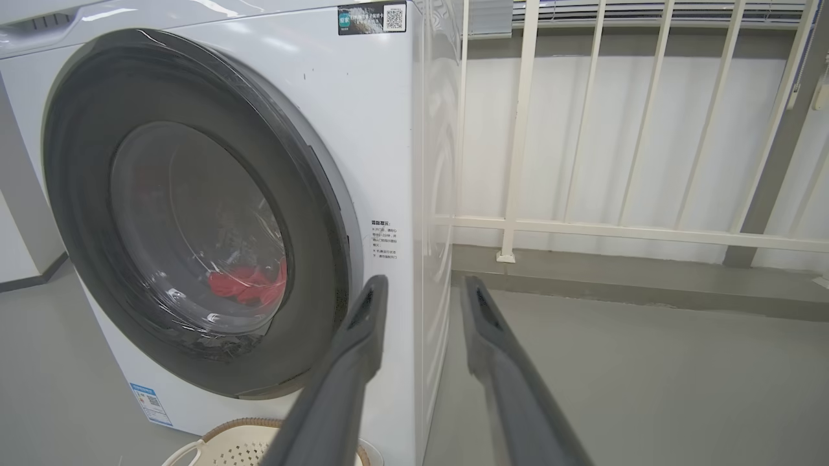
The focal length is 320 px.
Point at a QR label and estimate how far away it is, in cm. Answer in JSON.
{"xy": [371, 17], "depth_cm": 29.0}
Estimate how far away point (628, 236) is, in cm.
120.8
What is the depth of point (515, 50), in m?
1.143
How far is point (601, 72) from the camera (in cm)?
113.3
